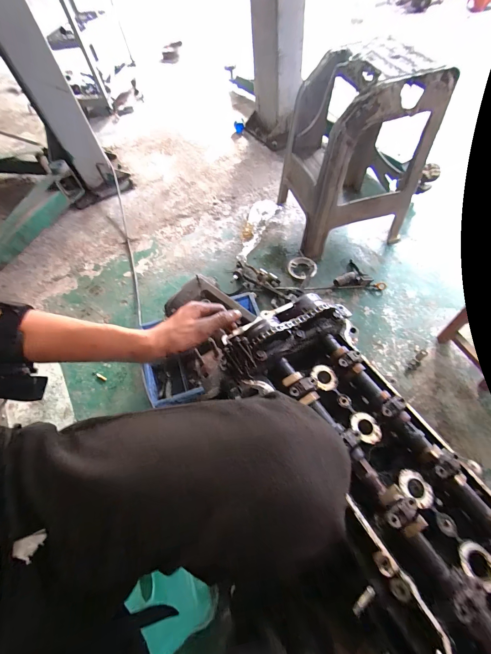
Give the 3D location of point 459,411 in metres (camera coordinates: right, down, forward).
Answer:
(0.683, 0.270, 0.892)

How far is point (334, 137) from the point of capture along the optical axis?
0.931 m

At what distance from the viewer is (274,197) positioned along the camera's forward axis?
1.511m

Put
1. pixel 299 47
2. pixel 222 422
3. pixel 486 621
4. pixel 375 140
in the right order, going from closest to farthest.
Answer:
pixel 222 422 < pixel 486 621 < pixel 375 140 < pixel 299 47

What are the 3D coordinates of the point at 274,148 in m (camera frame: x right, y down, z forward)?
(0.185, -1.142, 1.790)

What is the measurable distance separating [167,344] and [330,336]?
0.267 m

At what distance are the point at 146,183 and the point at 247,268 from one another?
3.191 ft

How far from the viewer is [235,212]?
1.488m

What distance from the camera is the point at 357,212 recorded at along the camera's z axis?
3.701 feet

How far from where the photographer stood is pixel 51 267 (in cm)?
136.0

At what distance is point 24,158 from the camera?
1.651 meters

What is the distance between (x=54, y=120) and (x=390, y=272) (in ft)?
5.618

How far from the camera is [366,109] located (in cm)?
84.4

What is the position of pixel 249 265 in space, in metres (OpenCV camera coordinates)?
(0.020, -0.282, 1.276)

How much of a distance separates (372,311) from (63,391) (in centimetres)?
123.0

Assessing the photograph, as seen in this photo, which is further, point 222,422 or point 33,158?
point 33,158

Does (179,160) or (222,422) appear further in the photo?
(179,160)

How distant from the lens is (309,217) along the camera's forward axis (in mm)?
1178

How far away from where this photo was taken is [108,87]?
203.1 centimetres

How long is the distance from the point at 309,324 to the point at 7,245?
1735mm

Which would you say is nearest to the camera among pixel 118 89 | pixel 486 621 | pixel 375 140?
pixel 486 621

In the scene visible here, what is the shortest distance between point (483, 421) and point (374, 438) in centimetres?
76.3

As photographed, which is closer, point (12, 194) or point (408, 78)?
point (408, 78)
